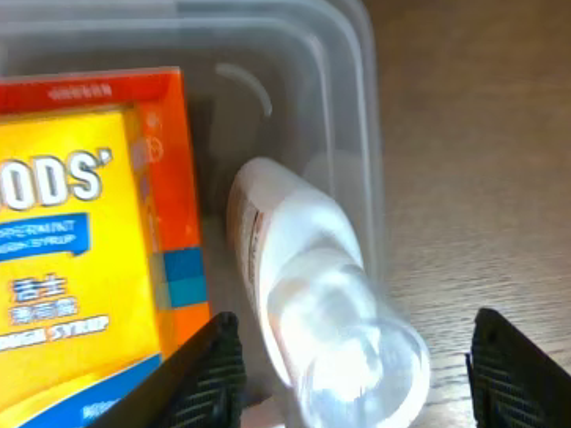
Query: The yellow cough syrup box located at <22, 189> is on the left or the right of the end effector?
Result: Left.
Query: Find the left/right offset of the orange box located at <148, 87> relative to the tips of the gripper. In centimetres, please.
Result: Left 7.5 centimetres.
Query: From the wrist camera's point of view, how high or low is the orange box located at <148, 87> relative to the gripper's aim (centimetres)?
Result: Up 1.4 centimetres.
Query: Give me the fingertip distance to the container located at <137, 19>. In centimetres, please.
Result: 18.1 centimetres.
